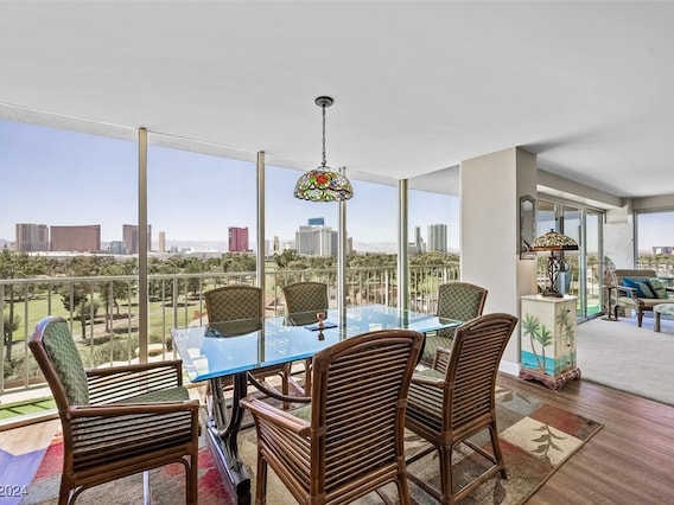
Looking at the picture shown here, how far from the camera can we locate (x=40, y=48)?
1836 millimetres

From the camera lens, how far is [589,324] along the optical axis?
5831 millimetres

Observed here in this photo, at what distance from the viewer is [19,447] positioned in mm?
2327

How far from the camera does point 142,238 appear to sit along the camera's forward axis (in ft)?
10.3

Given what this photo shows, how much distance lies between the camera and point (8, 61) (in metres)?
1.96

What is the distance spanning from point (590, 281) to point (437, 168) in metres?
4.41

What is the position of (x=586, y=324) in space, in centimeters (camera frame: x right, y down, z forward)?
(437, 125, 583)

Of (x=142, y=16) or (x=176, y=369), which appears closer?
(x=142, y=16)

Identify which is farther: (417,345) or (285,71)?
(285,71)

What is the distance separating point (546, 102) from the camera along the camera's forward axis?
2516 mm

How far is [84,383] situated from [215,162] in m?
2.65

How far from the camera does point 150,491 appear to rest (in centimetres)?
188

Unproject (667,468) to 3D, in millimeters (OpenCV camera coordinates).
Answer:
(1969, 1290, 1982)

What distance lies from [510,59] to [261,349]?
229 cm

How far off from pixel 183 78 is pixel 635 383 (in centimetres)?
469

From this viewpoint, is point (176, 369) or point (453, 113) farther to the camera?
point (453, 113)

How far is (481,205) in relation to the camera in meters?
3.89

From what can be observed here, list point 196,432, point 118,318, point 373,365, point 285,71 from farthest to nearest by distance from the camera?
point 118,318
point 285,71
point 196,432
point 373,365

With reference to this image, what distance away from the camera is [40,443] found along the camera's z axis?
2373 millimetres

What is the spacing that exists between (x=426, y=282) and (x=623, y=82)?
3.54 metres

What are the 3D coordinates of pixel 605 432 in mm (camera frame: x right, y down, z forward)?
(1928, 1289, 2391)

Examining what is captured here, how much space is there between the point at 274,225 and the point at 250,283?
0.77 m

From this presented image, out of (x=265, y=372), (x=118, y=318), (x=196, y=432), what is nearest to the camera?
(x=196, y=432)
